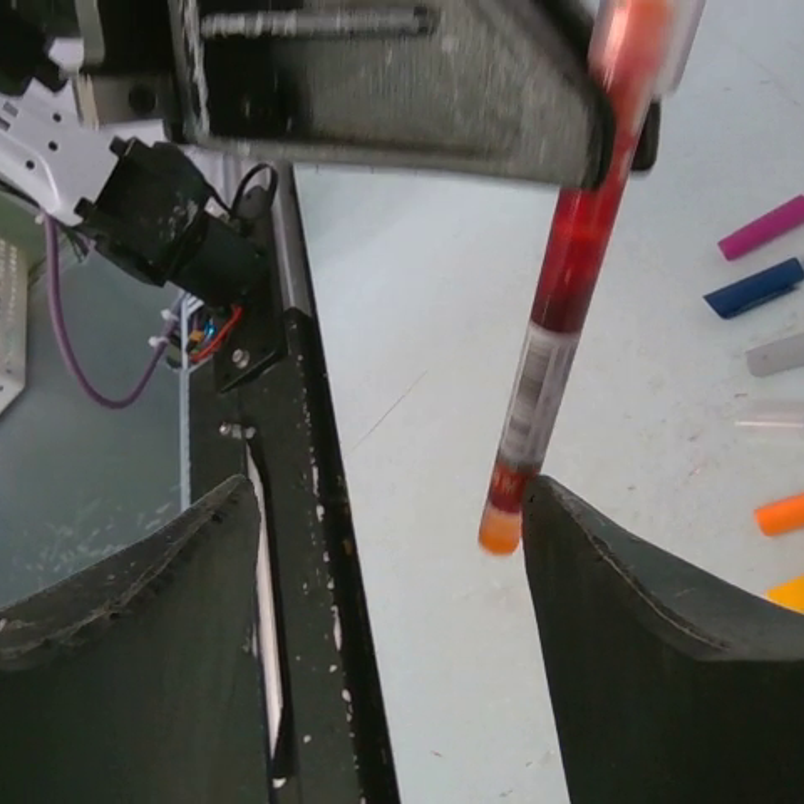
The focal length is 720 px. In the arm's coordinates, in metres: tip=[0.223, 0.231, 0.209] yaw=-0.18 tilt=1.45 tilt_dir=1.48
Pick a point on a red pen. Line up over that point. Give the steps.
Red pen: at (608, 57)
Spot straight below the gripper: (694, 651)
Offset right in the picture ≈ 0.071 m (as if seen from straight overhead; perspective puts the point's pixel left of the landing spot)
Offset up in the picture ≈ 0.034 m
Picture right, in the arm's axes = (cos(yaw), sin(yaw)) = (cos(-0.18), sin(-0.18)) = (0.984, -0.179)
Picture up, in the arm's axes = (-sin(yaw), cos(yaw)) = (0.179, 0.984)
Move = offset right · picture right + offset up · picture up = 0.071 · (0.984, -0.179) + 0.034 · (0.179, 0.984) = (0.076, 0.021) m
Goal = tip + move = (0.223, 0.231) + (0.076, 0.021) = (0.299, 0.252) m
Distance to move = √(0.076² + 0.021²) = 0.079 m
Lined up before the move (within 0.02 m)? 0.079 ≥ 0.02, so no
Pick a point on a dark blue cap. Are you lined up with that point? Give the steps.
Dark blue cap: at (773, 283)
Spot straight below the gripper: (694, 651)
Offset right in the picture ≈ 0.071 m
Offset up in the picture ≈ 0.147 m
Picture right, in the arm's axes = (cos(yaw), sin(yaw)) = (cos(-0.18), sin(-0.18)) = (0.984, -0.179)
Picture up, in the arm's axes = (-sin(yaw), cos(yaw)) = (0.179, 0.984)
Move = offset right · picture right + offset up · picture up = 0.071 · (0.984, -0.179) + 0.147 · (0.179, 0.984) = (0.096, 0.132) m
Goal = tip + move = (0.223, 0.231) + (0.096, 0.132) = (0.319, 0.363) m
Distance to move = √(0.096² + 0.132²) = 0.163 m
Lined up (within 0.02 m)? 0.163 ≥ 0.02, so no
